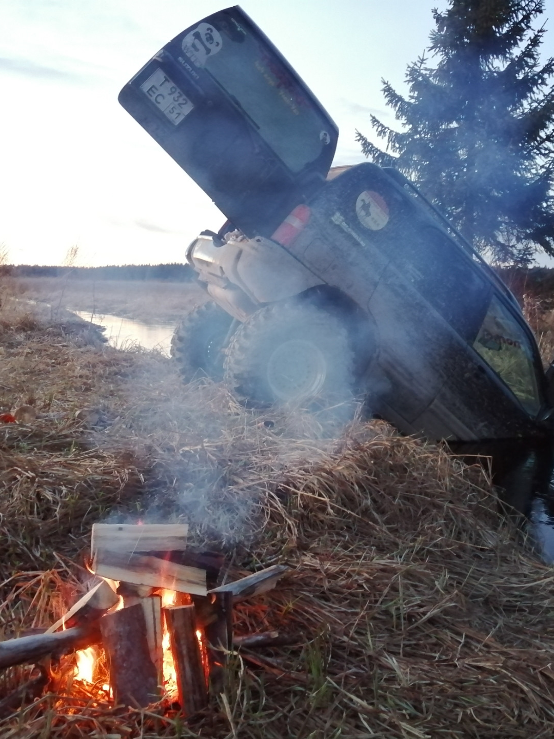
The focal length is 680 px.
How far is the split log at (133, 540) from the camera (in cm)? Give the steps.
Edges: (91, 538), (187, 538)
True size: about 36.0 cm
Size in pixels = 187 - 91 = 96 px
Depth = focal length * true size / size in pixels = 680 * 36.0 / 96 = 255.0 cm
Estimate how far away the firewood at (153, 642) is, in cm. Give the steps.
Edges: (153, 595), (160, 690)
True size: about 31.8 cm
Size in pixels = sqrt((160 - 153)^2 + (690 - 595)^2) = 95 px
Depth = focal length * true size / size in pixels = 680 * 31.8 / 95 = 227.6 cm
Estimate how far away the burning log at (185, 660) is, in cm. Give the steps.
Edges: (176, 605), (195, 714)
True size: about 35.3 cm
Size in pixels = sqrt((195 - 176)^2 + (714 - 605)^2) = 111 px
Depth = focal length * true size / size in pixels = 680 * 35.3 / 111 = 216.3 cm
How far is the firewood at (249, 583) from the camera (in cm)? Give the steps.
Edges: (212, 594), (285, 565)
True size: about 29.9 cm
Size in pixels = sqrt((285 - 212)^2 + (594 - 565)^2) = 79 px
Depth = focal length * true size / size in pixels = 680 * 29.9 / 79 = 257.4 cm
